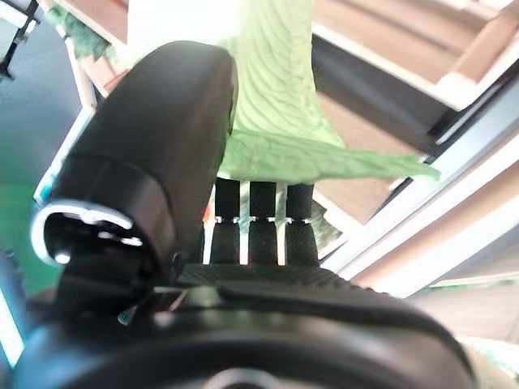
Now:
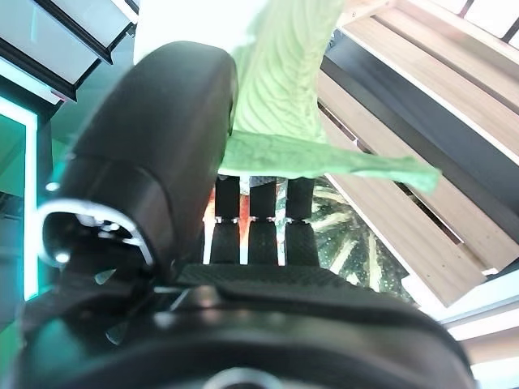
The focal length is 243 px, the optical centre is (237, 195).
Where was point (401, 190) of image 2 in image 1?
hidden
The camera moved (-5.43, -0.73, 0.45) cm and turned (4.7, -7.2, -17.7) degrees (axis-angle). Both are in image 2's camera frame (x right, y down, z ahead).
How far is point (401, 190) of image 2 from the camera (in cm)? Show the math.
Match in image 1: hidden, so can't triangulate
Estimated depth ≈ 29.0 cm
